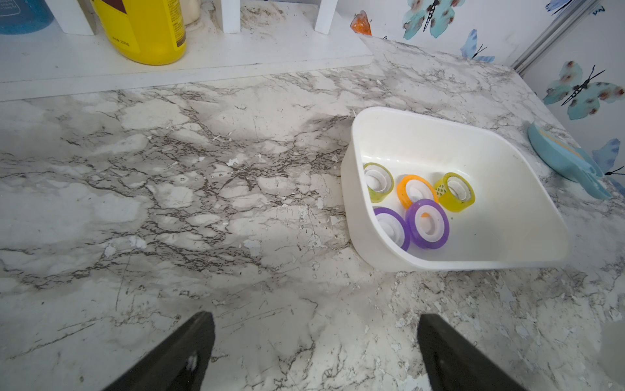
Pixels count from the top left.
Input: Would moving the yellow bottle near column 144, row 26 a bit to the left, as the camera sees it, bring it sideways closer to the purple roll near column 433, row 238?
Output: no
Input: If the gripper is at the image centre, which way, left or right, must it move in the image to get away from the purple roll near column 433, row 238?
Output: left
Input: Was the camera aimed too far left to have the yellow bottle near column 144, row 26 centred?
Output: no
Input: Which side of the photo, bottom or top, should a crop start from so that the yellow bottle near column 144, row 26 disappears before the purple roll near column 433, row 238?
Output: top
